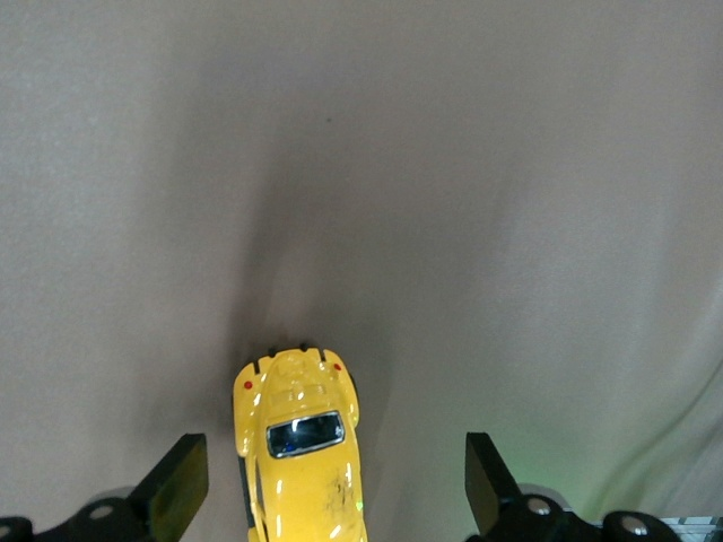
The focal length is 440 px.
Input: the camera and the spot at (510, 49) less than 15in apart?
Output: Yep
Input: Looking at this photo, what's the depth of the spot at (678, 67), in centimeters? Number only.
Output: 20.5
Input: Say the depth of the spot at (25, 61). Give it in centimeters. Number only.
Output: 12.2
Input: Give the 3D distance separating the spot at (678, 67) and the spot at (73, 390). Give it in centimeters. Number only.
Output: 28.8
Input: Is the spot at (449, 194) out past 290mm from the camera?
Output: Nope
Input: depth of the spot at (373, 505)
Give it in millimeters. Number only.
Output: 207
